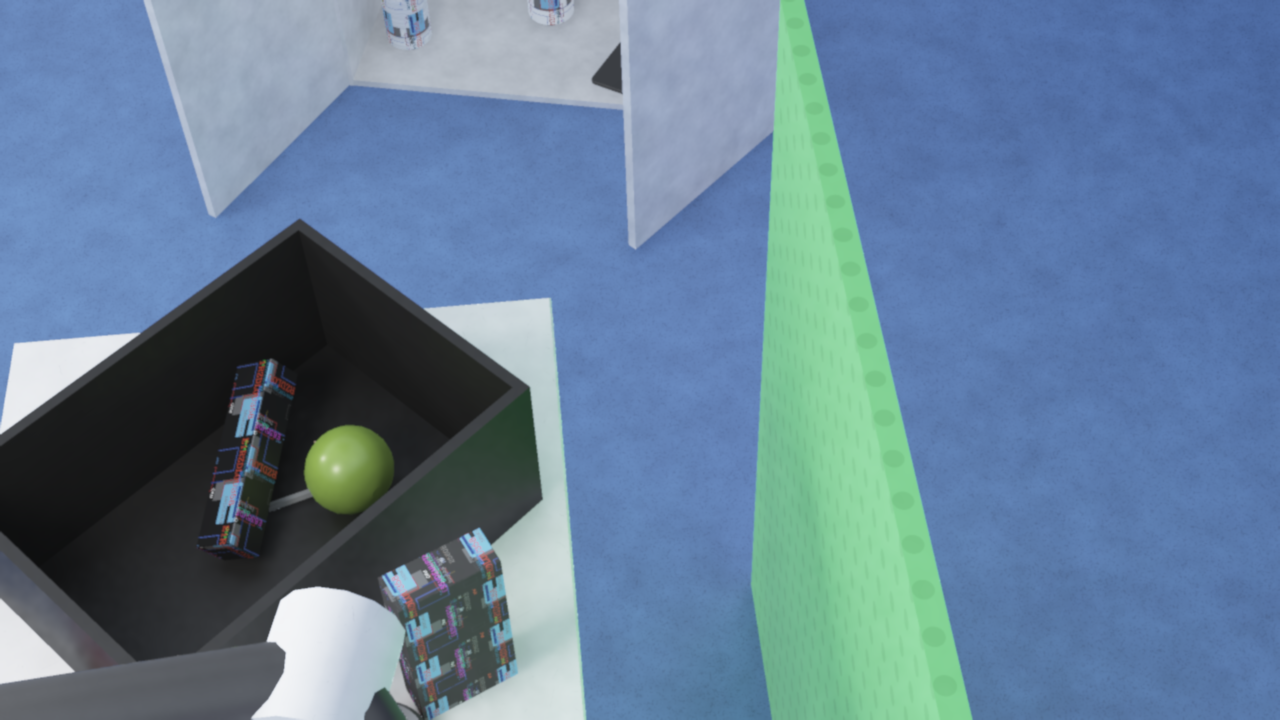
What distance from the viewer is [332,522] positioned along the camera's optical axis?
163.7 centimetres

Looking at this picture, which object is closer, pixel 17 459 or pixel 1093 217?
pixel 17 459

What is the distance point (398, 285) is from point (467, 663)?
1.227 metres

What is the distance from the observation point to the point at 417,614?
138.6 centimetres

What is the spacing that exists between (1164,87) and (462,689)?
5.999 ft

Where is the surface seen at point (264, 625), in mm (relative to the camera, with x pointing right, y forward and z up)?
(-295, 1398, -208)

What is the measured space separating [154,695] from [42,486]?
24.43 inches

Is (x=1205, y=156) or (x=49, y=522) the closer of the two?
(x=49, y=522)

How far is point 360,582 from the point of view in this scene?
1.476 meters

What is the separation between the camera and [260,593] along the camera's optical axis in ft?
5.220

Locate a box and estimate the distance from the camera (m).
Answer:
[247,461], 1.597 m

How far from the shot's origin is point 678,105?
2.539 metres

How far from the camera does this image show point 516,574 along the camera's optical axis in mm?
1601

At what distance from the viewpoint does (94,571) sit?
5.280ft

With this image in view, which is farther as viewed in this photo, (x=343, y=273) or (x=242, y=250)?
(x=242, y=250)

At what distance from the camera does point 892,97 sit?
2862 mm

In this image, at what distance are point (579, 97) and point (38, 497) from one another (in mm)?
1472

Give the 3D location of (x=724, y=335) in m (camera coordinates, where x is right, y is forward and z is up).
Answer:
(0.121, 2.558, 0.035)
